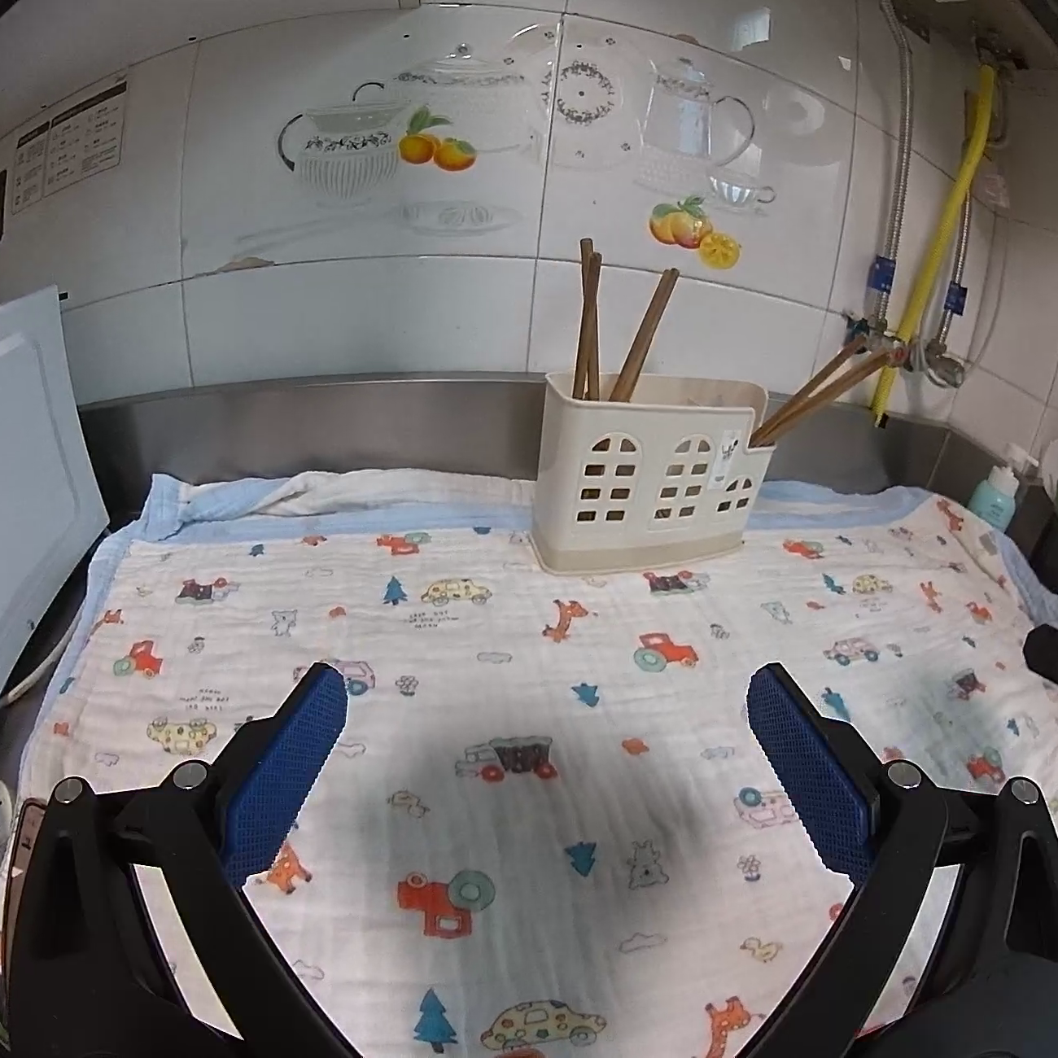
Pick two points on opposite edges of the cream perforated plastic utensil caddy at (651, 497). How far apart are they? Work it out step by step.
Actual size ≈ 15.5 cm
Edges: (649, 568), (657, 375)
Apparent size = sqrt((657 - 649)^2 + (568 - 375)^2) = 193 px
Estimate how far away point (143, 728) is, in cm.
21.2
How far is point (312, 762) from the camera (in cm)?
8.7
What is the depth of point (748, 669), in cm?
31.7
